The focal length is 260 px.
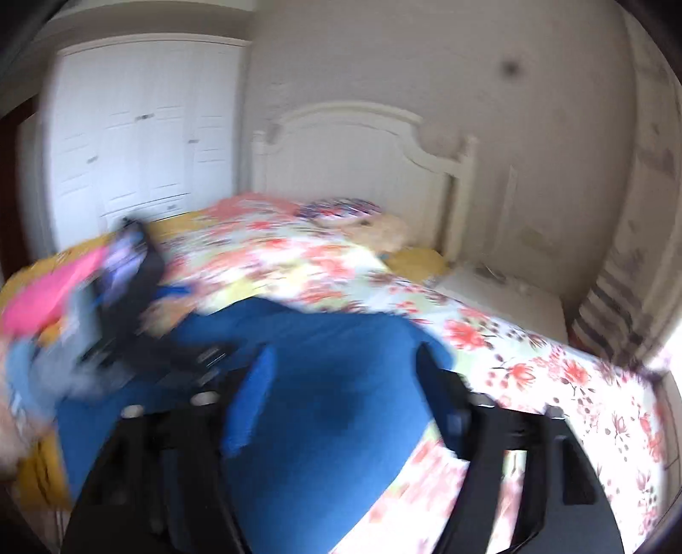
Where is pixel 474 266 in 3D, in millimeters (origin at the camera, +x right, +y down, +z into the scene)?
(568, -67, 1045)

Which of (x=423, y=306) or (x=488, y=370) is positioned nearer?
(x=488, y=370)

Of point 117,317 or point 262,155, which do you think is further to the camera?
point 262,155

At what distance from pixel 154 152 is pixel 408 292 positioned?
2125mm

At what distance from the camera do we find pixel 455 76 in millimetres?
837

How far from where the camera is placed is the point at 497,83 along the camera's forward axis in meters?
0.735

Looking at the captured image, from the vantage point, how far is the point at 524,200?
0.867 metres

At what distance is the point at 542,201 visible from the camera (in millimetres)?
816

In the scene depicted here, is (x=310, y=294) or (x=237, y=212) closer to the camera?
(x=310, y=294)

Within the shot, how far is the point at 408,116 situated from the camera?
1.031 metres

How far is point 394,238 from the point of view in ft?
3.608

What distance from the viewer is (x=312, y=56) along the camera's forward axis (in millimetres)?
1229

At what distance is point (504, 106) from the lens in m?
0.765

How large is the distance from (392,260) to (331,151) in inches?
30.22

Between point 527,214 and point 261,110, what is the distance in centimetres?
192.7

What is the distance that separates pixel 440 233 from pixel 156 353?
3.866 feet

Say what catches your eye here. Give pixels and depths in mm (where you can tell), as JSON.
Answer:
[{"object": "jacket", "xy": [324, 405]}, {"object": "white wardrobe", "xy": [141, 141], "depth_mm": 1337}]

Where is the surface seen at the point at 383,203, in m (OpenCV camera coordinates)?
(0.201, -0.391, 1.272)
